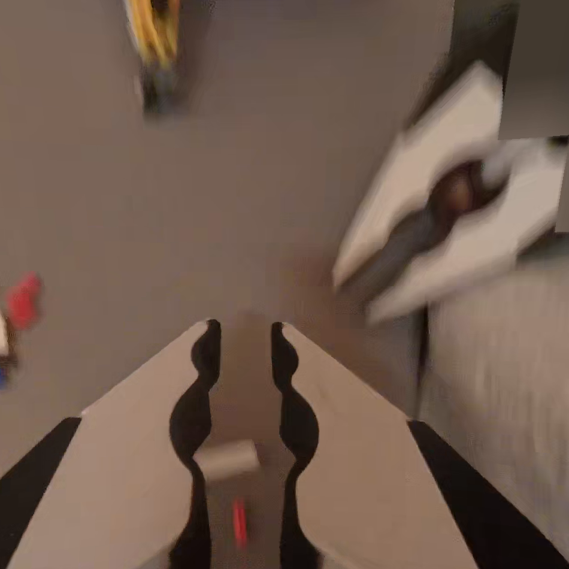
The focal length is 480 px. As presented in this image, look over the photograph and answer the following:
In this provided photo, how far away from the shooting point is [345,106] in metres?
0.339

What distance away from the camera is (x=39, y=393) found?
0.568ft

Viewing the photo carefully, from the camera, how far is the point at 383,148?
334mm

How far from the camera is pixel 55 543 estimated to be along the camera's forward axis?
0.206ft

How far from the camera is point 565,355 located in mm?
209

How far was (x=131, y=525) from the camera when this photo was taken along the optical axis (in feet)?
0.217

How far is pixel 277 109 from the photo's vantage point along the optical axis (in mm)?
311

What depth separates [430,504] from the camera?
0.241 ft
